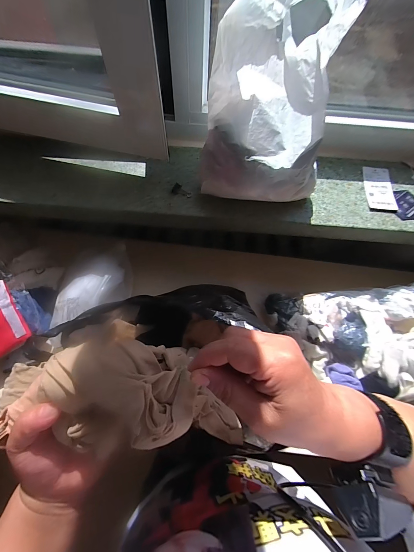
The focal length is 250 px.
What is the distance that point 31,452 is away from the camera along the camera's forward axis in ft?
0.670

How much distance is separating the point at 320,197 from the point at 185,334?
14.00 inches

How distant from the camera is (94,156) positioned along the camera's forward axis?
486 millimetres

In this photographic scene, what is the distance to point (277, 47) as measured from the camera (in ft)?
0.875

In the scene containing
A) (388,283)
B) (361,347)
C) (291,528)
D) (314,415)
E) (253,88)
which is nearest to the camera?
(314,415)

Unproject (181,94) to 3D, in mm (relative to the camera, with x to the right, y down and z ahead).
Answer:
(-44, -309, 422)

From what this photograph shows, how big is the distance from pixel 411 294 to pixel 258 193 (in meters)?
0.337

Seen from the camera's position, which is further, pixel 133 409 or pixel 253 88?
pixel 253 88

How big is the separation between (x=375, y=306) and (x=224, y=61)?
18.54 inches

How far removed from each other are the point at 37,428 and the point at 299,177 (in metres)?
0.438

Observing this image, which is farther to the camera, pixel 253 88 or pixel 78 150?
pixel 78 150

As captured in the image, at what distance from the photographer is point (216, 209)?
17.49 inches

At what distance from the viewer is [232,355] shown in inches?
7.15

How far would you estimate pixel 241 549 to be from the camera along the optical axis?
189 mm

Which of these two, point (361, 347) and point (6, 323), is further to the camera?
point (6, 323)

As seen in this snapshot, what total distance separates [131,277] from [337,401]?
42.6 cm

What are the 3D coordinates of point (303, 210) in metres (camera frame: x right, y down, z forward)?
(0.178, -0.120, 0.457)

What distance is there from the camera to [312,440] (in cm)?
17.9

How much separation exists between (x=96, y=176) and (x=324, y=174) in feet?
1.446

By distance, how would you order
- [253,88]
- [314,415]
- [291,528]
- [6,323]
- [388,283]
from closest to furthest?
[314,415], [291,528], [253,88], [6,323], [388,283]

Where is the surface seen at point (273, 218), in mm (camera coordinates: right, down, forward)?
(119, -103, 447)

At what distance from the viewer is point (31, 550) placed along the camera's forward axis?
0.204 metres

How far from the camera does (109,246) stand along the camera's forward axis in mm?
509
